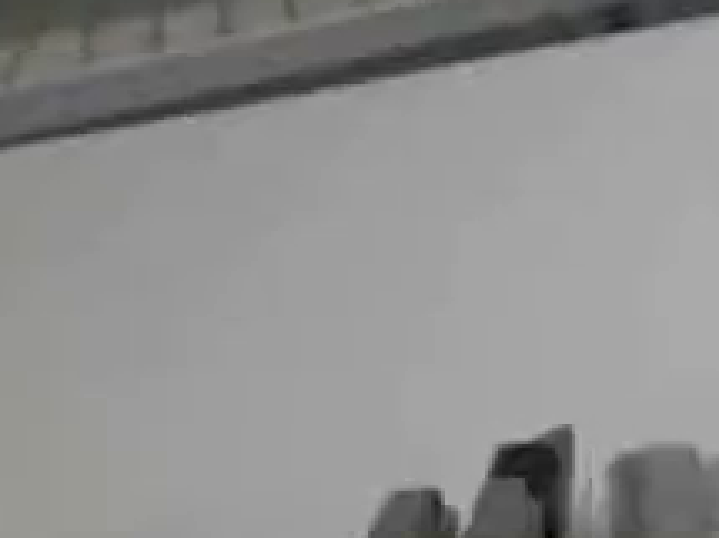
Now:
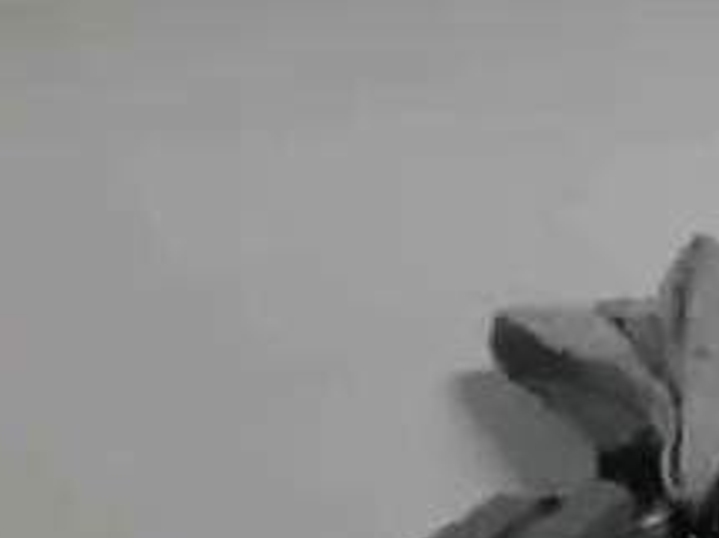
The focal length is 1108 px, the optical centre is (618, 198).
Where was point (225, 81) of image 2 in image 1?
[87, 389]
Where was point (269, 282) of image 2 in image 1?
out of view
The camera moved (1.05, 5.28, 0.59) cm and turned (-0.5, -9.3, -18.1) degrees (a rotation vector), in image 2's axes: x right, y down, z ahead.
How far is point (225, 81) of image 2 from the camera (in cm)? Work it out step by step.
In image 1: (87, 389)
Lens distortion: small
With the camera's turn undone = (87, 389) rotated by (0.5, 9.3, 18.1) degrees = (263, 231)
Parallax in y = 231 - 81 = 150 px
Pixels from centre = 231 - 198 = 33 px
Depth = (focal length · move down - pixels from centre · move ahead) / parallax = (1108 · 5.28 - 33 · 0.59) / 150 = (5850.24 - 19.47) / 150 = 5830.77 / 150 = 38.9 cm
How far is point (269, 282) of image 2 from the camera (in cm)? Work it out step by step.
In image 1: out of view, so can't triangulate
Depth ≈ 28.2 cm
